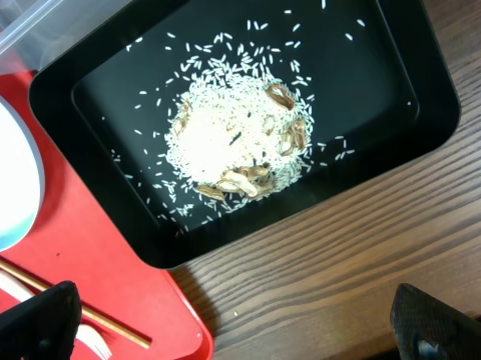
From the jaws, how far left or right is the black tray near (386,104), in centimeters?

Right by 11.6 centimeters.

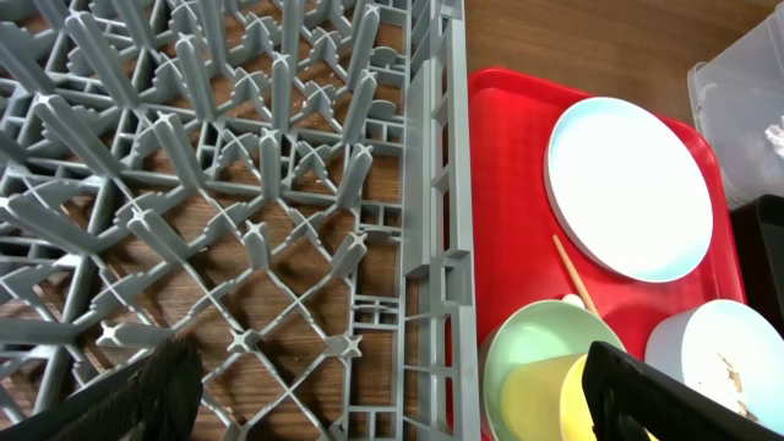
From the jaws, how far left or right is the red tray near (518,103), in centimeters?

Right by 12.3 centimeters.

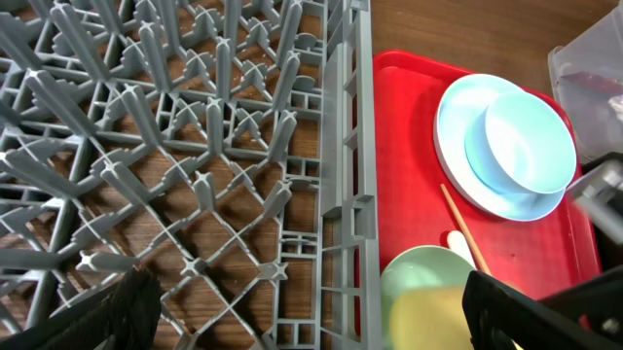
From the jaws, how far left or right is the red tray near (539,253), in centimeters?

Right by 26.1 centimeters.

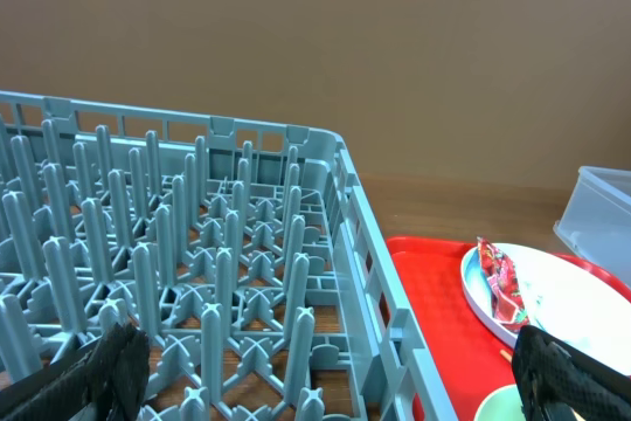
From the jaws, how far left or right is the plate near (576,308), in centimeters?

Right by 26.2 centimeters.

